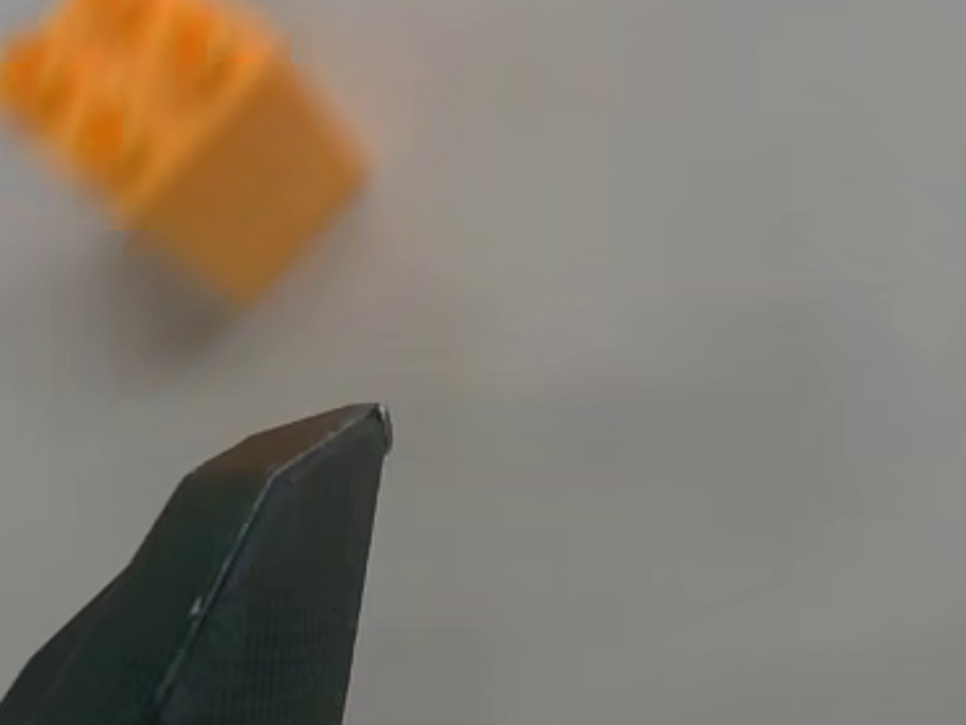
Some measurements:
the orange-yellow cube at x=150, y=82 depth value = 14.4 cm.
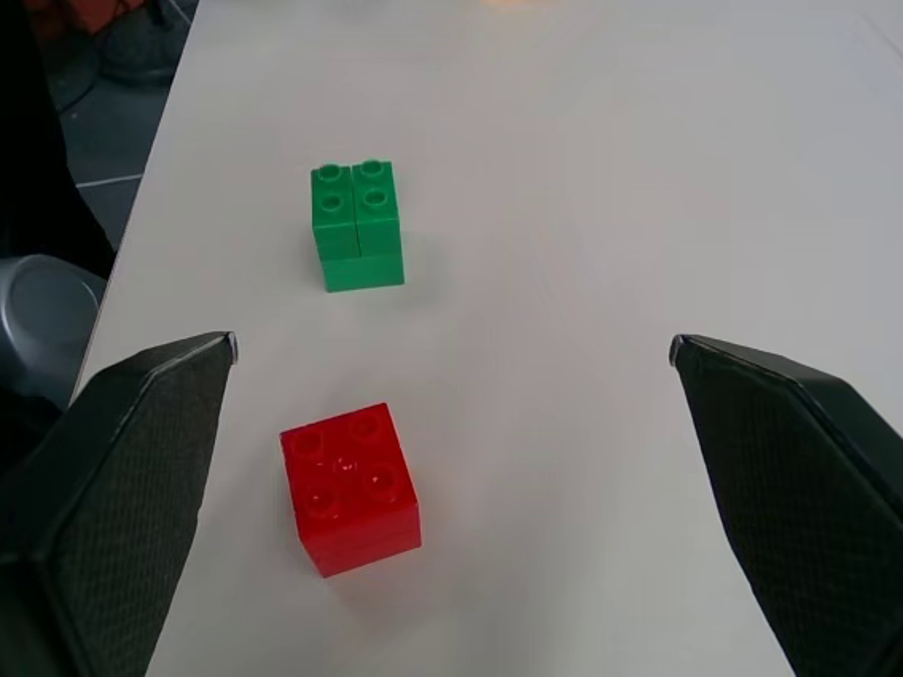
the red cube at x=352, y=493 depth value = 15.5 cm.
